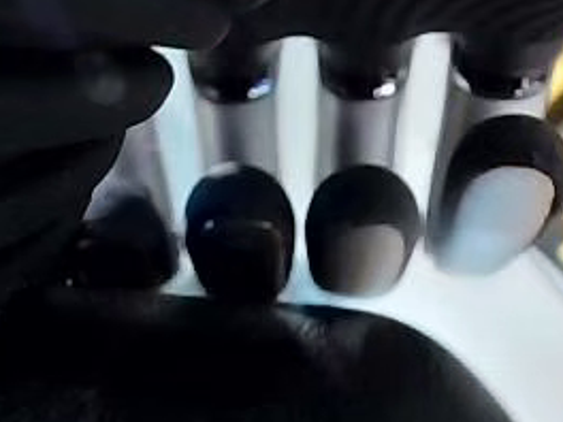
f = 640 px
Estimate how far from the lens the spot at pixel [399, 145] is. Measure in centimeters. approx. 12.9 cm
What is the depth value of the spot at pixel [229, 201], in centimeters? approx. 10.9 cm
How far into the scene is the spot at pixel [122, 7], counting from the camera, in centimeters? approx. 6.0 cm
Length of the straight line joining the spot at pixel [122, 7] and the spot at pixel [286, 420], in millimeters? approx. 47 mm
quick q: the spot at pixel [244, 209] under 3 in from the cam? no
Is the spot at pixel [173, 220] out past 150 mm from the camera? no
